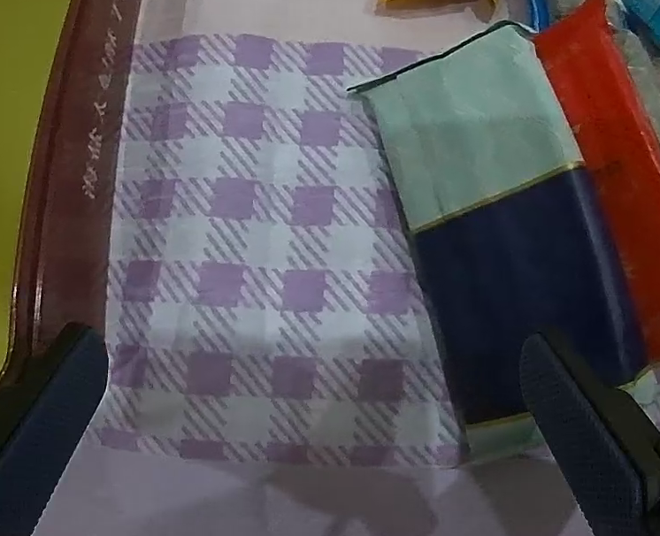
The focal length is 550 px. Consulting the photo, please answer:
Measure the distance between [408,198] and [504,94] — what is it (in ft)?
0.142

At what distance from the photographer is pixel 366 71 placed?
0.584 ft

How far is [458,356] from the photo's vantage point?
15.9cm

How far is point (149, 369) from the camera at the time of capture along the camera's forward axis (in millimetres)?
162

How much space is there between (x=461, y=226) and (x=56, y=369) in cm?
11.4

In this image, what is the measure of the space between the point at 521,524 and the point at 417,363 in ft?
0.221

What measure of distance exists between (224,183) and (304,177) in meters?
0.026

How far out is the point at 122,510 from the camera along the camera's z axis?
0.155 meters

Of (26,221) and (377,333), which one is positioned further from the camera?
(377,333)

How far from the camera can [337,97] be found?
0.176 m

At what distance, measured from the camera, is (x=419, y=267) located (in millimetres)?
165

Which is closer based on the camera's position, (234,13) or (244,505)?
(244,505)

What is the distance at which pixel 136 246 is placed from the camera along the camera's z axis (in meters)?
0.167

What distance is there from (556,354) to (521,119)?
76mm

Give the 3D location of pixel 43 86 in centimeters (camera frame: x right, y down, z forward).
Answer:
(-10.8, -6.5, 17.6)

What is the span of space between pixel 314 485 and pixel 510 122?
122 mm

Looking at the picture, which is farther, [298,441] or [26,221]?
[298,441]

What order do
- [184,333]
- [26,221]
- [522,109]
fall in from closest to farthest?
[26,221] → [522,109] → [184,333]

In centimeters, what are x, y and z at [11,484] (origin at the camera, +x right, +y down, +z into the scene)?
(-4.7, 3.5, 6.9)

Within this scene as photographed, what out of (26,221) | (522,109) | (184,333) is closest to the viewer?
(26,221)

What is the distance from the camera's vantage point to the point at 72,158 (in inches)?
5.36

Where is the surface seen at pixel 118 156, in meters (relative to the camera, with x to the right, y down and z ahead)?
(-0.072, -0.036, 0.172)

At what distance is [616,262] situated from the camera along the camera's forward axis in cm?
13.9
